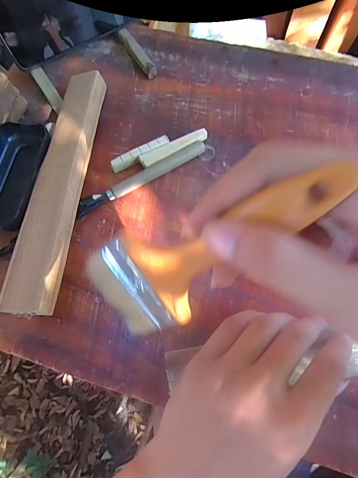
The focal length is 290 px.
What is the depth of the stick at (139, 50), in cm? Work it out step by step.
Edge pixels: (119, 30), (155, 76)
Actual size ≈ 6.9 cm
Size in pixels = √((155 - 119)² + (76 - 30)²) = 58 px
Distance from the camera = focal length · actual size / size in pixels = 290 · 6.9 / 58 = 34.5 cm
